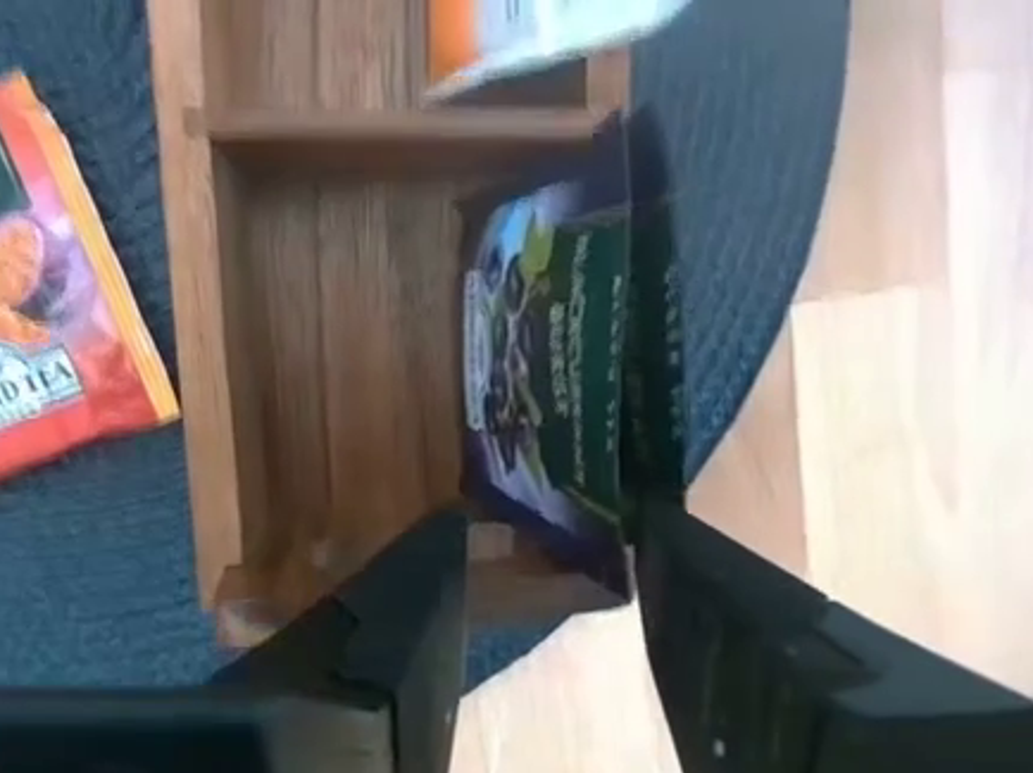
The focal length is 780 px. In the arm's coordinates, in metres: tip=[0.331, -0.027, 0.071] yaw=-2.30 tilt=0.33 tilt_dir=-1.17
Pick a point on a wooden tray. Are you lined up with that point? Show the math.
Wooden tray: at (289, 357)
Where the gripper would land: (520, 524)
Gap right in the image ≈ -0.043 m
Gap up in the image ≈ 0.030 m
Image right, in the arm's axes = (cos(yaw), sin(yaw)) = (cos(-2.30), sin(-2.30)) = (-0.666, -0.746)
Image up, in the arm's axes = (-sin(yaw), cos(yaw)) = (0.746, -0.666)
Move = gap right × image right + gap up × image up = -0.043 × (-0.666, -0.746) + 0.030 × (0.746, -0.666) = (0.051, 0.012) m
Goal = tip + move = (0.331, -0.027) + (0.051, 0.012) = (0.382, -0.015) m
Distance to move = √(0.051² + 0.012²) = 0.052 m
Lined up (within 0.02 m)? 0.052 ≥ 0.02, so no
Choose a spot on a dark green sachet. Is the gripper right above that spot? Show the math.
Dark green sachet: at (555, 381)
Where the gripper would land: (520, 524)
Gap right in the image ≈ 0.004 m
Gap up in the image ≈ 0.025 m
Image right, in the arm's axes = (cos(yaw), sin(yaw)) = (cos(-2.30), sin(-2.30)) = (-0.666, -0.746)
Image up, in the arm's axes = (-sin(yaw), cos(yaw)) = (0.746, -0.666)
Move = gap right × image right + gap up × image up = 0.004 × (-0.666, -0.746) + 0.025 × (0.746, -0.666) = (0.016, -0.020) m
Goal = tip + move = (0.331, -0.027) + (0.016, -0.020) = (0.347, -0.047) m
Distance to move = √(0.016² + (-0.020)²) = 0.026 m
Lined up (within 0.02 m)? 0.026 ≥ 0.02, so no
